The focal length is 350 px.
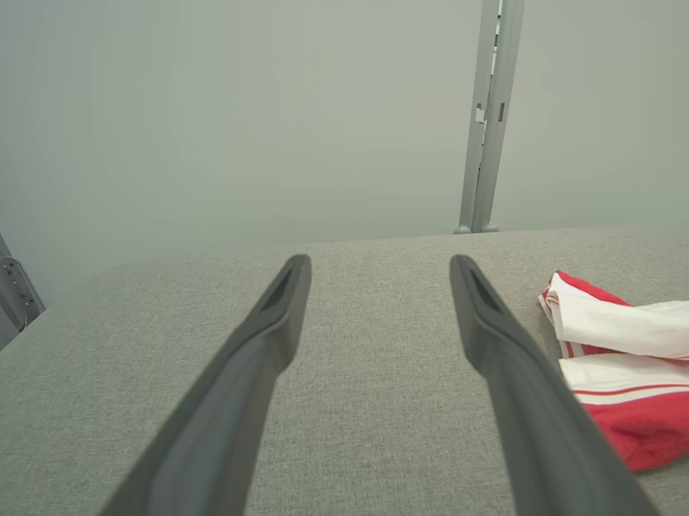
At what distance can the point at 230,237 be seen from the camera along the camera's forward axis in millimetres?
762

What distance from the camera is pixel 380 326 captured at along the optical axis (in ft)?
0.992

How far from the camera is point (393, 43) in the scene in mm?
592

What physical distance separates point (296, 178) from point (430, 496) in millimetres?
608

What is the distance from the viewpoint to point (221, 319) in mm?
330

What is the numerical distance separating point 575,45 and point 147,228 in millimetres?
910

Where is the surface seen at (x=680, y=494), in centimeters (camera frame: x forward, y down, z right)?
(17.6, 13.2, 18.5)

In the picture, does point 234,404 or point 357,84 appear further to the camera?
point 357,84

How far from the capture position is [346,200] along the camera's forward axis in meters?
0.732

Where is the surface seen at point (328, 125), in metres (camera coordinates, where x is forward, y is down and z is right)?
(0.656, -0.251, -0.030)

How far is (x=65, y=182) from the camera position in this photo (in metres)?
0.685

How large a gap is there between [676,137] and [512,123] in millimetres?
380

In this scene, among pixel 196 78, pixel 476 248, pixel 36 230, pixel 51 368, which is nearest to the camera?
pixel 51 368

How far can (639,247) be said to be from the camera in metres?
0.404

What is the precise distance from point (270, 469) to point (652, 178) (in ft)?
3.121

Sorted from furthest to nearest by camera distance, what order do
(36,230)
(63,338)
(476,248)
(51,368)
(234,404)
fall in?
(36,230) > (476,248) > (63,338) > (51,368) > (234,404)

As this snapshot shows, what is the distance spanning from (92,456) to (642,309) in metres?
0.381

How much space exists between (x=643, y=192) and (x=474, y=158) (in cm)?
42.3

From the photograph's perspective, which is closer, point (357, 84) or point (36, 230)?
point (357, 84)

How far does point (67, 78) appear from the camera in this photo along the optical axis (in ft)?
1.955

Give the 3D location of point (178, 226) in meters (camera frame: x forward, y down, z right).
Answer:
(0.743, -0.067, -0.345)

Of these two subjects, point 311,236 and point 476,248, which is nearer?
point 476,248

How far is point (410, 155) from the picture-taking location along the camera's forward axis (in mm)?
692
